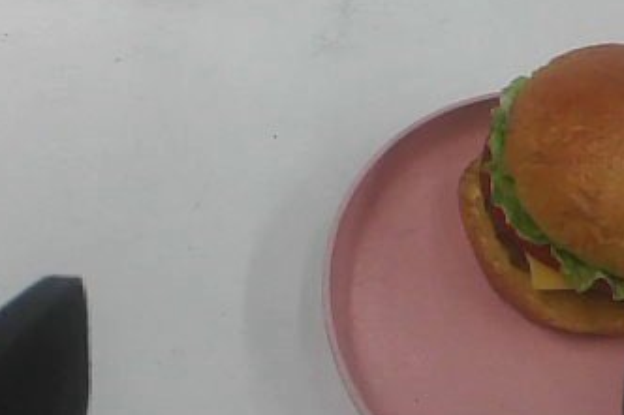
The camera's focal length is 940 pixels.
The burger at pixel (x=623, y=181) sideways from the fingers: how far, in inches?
3.5 in to the right
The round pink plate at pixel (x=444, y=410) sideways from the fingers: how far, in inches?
1.3 in to the right
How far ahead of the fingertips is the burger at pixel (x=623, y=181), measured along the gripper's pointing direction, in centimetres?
18.0 cm
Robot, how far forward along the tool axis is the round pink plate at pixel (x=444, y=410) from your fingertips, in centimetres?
19.2 cm
